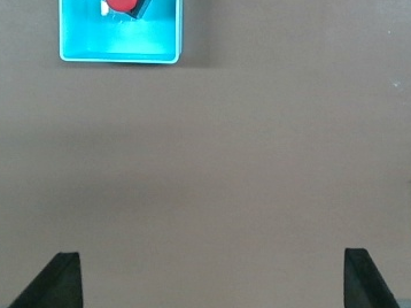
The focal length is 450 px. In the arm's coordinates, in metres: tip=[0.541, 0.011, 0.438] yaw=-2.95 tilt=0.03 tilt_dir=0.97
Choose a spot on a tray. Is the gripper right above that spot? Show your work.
Tray: at (121, 59)
Spot straight below the gripper: (243, 102)
Offset right in the picture: about -0.148 m
Offset up in the picture: about 0.063 m
Picture right, in the arm's axes = (cos(yaw), sin(yaw)) = (cos(-2.95), sin(-2.95)) = (-0.982, -0.190)
Picture up, in the arm's axes = (-sin(yaw), cos(yaw)) = (0.190, -0.982)
Move = offset right * picture right + offset up * picture up = -0.148 * (-0.982, -0.190) + 0.063 * (0.190, -0.982) = (0.157, -0.034) m
Goal = tip + move = (0.541, 0.011) + (0.157, -0.034) = (0.698, -0.023) m
Distance to move = sqrt(0.157^2 + (-0.034)^2) = 0.161 m
Lined up (within 0.02 m)? 0.161 >= 0.02, so no
